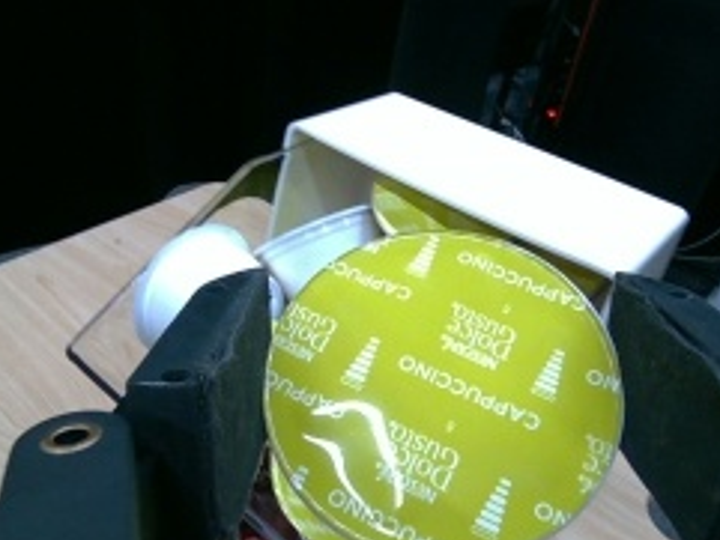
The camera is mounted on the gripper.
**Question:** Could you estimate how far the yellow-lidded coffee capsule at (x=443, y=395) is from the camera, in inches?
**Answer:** 3.9

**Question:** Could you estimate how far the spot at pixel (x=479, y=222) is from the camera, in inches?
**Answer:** 8.9

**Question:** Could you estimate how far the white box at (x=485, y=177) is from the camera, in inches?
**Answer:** 9.1

